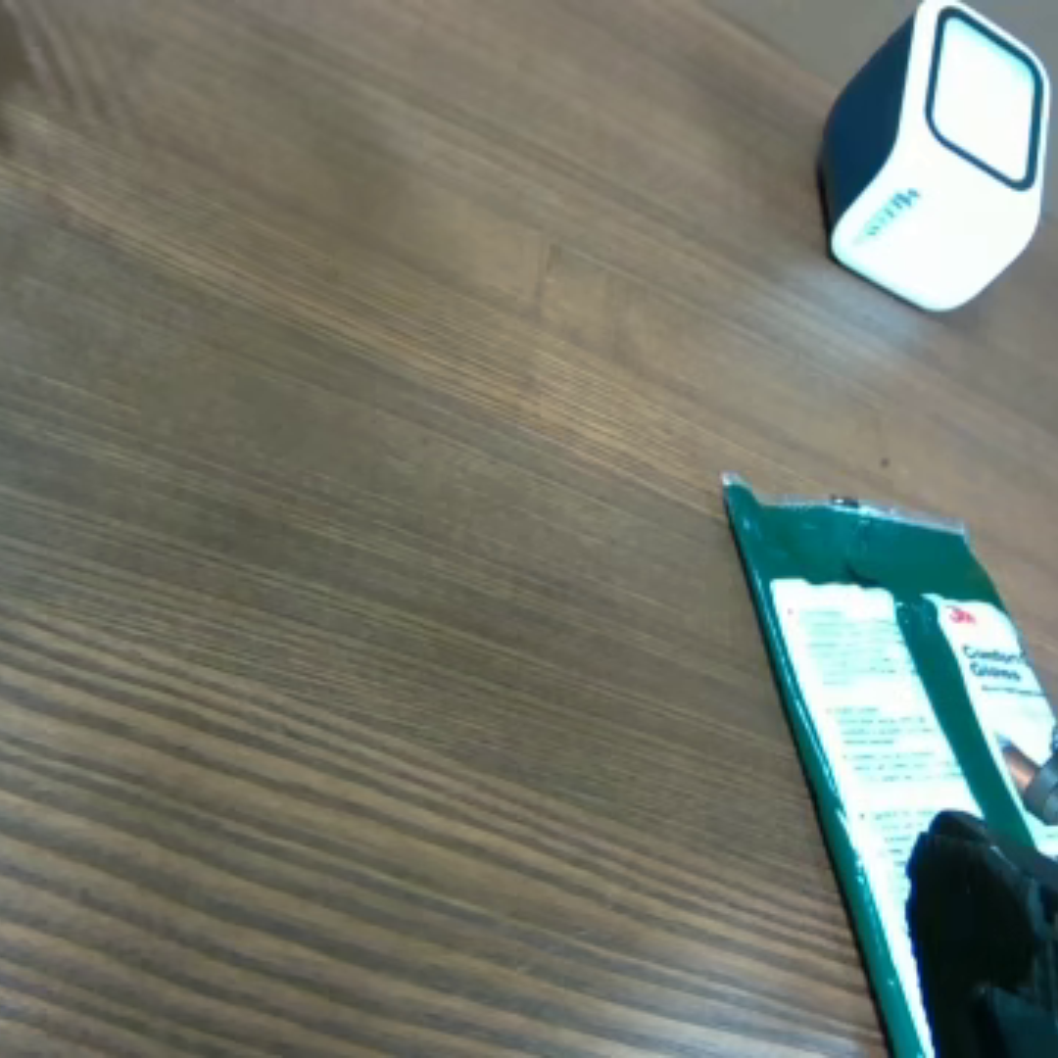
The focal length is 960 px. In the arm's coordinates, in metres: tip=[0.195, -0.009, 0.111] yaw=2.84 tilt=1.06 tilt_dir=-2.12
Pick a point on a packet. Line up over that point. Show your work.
Packet: pixel (924, 721)
Spot straight below the gripper: (157, 993)
Error right in the image ≈ 0.253 m
Error up in the image ≈ 0.101 m
Image right, in the arm's axes = (cos(yaw), sin(yaw)) = (cos(2.84), sin(2.84)) = (-0.955, 0.297)
Image up, in the arm's axes = (-sin(yaw), cos(yaw)) = (-0.297, -0.955)
Move = error right × image right + error up × image up = 0.253 × (-0.955, 0.297) + 0.101 × (-0.297, -0.955) = (-0.272, -0.021) m
Target = tip + move = (0.195, -0.009) + (-0.272, -0.021) = (-0.077, -0.030) m
Distance to move = √((-0.272)² + (-0.021)²) = 0.273 m
Lined up before moving (within 0.02 m)? 0.273 ≥ 0.02, so no
